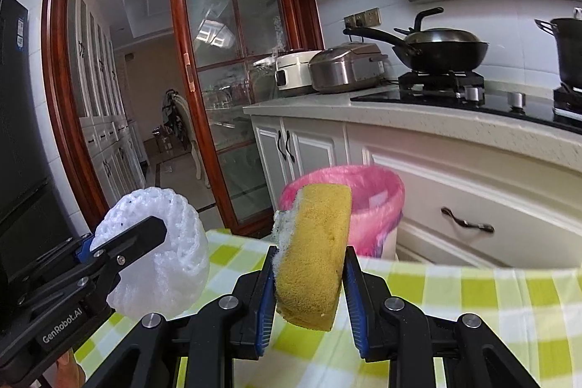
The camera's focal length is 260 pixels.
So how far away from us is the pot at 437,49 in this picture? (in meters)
0.523 m
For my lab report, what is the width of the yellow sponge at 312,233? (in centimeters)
2.7 cm
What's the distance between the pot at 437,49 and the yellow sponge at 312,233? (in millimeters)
650 mm
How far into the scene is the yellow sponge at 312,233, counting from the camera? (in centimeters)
10.4 cm
